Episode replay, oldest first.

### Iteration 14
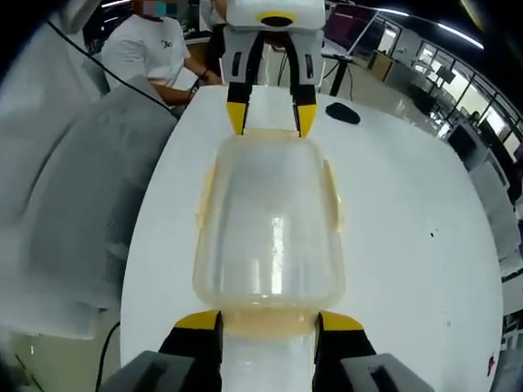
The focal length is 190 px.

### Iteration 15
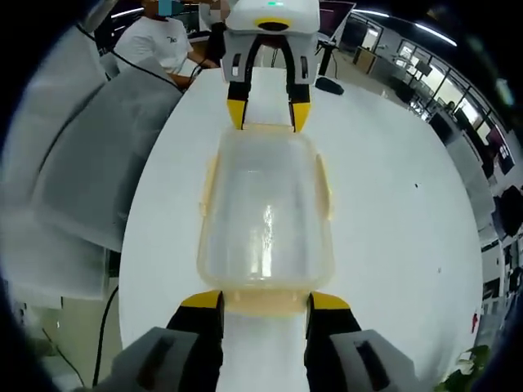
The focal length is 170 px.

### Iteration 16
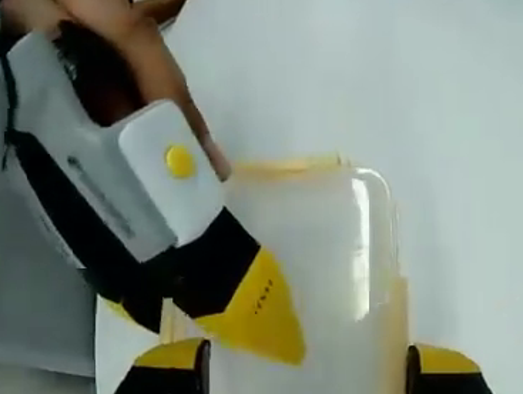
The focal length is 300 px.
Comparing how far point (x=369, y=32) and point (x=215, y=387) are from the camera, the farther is point (x=369, y=32).
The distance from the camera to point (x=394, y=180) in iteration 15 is 0.289 meters.
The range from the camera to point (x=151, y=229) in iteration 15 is 0.213 meters.
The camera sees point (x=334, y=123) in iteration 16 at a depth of 0.240 meters.
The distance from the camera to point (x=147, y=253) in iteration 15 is 0.198 meters.
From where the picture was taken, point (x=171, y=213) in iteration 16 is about 0.064 meters away.
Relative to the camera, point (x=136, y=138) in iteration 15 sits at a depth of 0.281 meters.
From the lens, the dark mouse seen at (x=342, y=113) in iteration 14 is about 0.469 meters away.
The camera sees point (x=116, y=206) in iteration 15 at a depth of 0.224 meters.
